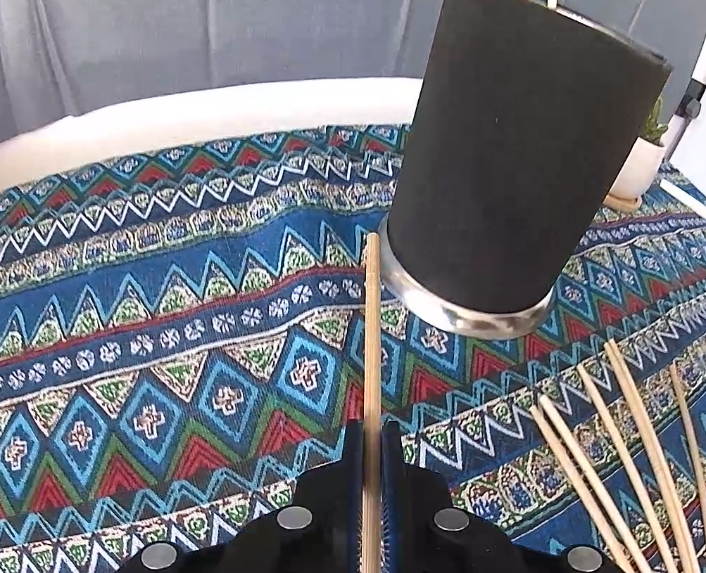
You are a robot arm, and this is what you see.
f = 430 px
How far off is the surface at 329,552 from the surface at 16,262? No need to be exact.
about 27cm

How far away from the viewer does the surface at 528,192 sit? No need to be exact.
about 17cm

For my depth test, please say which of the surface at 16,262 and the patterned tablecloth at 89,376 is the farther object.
the surface at 16,262

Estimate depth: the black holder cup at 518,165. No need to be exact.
about 16cm

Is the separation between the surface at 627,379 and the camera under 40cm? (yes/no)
yes

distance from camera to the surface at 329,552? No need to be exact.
about 7cm

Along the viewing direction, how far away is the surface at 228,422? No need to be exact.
about 18cm

